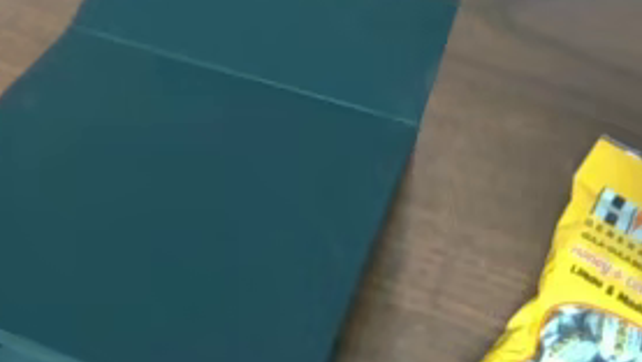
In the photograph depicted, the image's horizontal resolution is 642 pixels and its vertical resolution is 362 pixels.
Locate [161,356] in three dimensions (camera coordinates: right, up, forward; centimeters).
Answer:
(-6.0, -6.6, 28.0)

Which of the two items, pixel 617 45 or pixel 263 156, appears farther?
pixel 617 45

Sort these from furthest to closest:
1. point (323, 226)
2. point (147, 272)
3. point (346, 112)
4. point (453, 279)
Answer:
point (346, 112) > point (453, 279) > point (323, 226) > point (147, 272)

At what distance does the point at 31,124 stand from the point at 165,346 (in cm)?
14.7

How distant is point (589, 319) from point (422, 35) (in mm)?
167

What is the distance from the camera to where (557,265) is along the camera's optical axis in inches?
12.83

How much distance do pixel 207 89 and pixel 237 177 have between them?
6.5cm

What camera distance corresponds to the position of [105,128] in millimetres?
365

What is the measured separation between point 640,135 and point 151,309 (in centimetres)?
24.7

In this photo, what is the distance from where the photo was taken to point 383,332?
351 millimetres

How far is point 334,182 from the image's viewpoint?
1.151 feet

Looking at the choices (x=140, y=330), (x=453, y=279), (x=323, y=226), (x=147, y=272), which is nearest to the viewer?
(x=140, y=330)

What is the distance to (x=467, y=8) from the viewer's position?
1.321 feet

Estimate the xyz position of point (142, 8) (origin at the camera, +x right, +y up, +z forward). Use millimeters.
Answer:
(-99, 96, 417)

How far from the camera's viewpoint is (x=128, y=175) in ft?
1.132

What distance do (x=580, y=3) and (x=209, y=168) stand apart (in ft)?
0.694

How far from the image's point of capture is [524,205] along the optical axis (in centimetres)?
36.6

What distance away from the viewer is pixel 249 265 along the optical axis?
0.313 meters

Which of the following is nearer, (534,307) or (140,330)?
(140,330)

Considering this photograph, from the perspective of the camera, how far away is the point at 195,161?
0.354m

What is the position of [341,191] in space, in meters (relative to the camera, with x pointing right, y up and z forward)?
(0.009, -0.005, 0.347)

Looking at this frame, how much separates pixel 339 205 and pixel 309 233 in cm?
2.2

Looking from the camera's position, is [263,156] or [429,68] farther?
[429,68]
